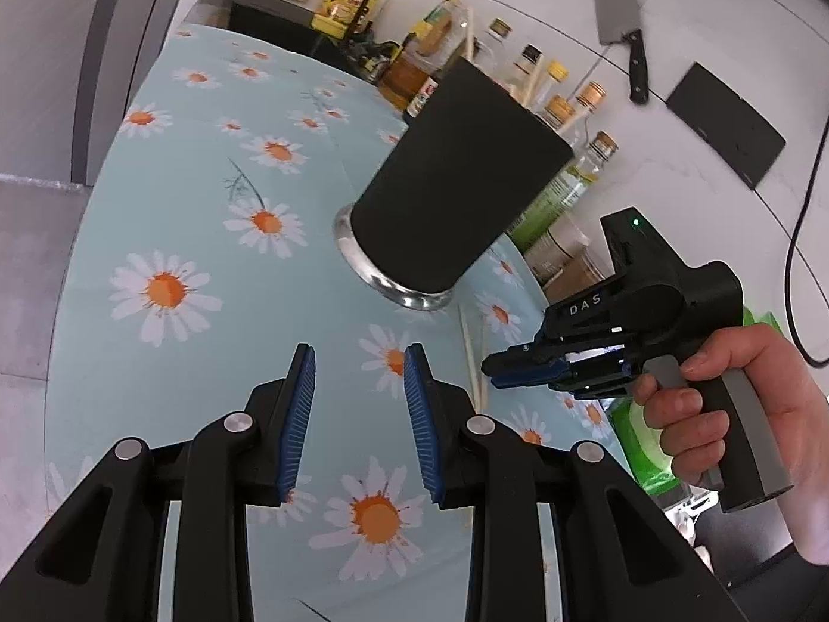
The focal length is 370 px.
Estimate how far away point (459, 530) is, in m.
0.163
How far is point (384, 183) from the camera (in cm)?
25.8
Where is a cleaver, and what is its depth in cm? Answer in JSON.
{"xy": [616, 25], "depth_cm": 37.4}
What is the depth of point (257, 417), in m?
0.082
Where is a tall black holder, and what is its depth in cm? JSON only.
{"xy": [477, 157], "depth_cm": 20.8}
